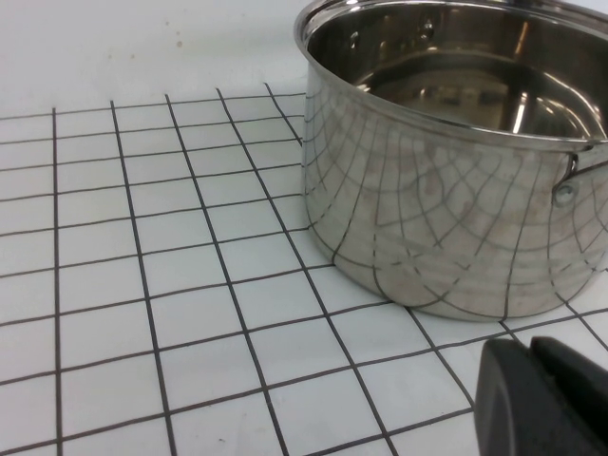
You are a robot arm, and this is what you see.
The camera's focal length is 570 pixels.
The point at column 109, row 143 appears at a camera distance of 19.1 inches.
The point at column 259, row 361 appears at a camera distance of 12.5 inches.
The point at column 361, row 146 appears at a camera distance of 12.2 inches.
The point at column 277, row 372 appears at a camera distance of 12.2 inches.
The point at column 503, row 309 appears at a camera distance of 13.5 inches.
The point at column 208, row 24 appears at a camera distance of 21.0 inches.
